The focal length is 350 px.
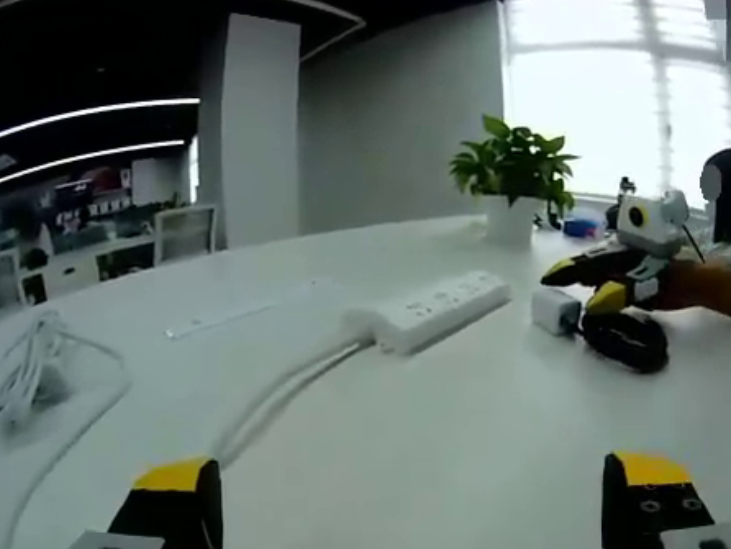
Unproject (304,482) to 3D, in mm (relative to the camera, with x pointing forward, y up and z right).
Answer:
(158, -109, -35)

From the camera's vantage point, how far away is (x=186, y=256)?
193.6 centimetres

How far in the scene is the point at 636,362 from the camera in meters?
0.218

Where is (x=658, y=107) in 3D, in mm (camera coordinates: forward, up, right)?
(1423, 1135, 1792)

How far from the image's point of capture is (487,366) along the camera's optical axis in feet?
0.864

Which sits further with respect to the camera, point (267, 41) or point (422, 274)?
point (267, 41)

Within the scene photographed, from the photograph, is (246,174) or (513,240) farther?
(246,174)

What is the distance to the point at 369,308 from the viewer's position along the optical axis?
0.329 m

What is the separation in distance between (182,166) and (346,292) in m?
6.147

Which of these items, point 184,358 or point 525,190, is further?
point 525,190

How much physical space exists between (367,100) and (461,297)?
3126 millimetres

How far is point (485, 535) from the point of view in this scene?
0.115m

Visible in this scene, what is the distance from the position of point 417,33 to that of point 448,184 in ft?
4.712

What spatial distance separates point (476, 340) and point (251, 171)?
2956mm

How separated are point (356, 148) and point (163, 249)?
2.064 m

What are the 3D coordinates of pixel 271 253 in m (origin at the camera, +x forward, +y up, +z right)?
(0.831, 0.054, -0.232)

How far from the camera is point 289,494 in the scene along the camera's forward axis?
15.0 centimetres

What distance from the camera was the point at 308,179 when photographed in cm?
379.4

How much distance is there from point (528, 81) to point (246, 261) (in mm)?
2358

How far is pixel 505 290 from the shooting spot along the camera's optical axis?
1.336 feet

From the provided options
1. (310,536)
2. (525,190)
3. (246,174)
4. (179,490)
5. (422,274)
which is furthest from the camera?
(246,174)

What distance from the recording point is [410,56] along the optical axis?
101.89 inches

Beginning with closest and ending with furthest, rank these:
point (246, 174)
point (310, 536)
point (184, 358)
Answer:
point (310, 536) < point (184, 358) < point (246, 174)
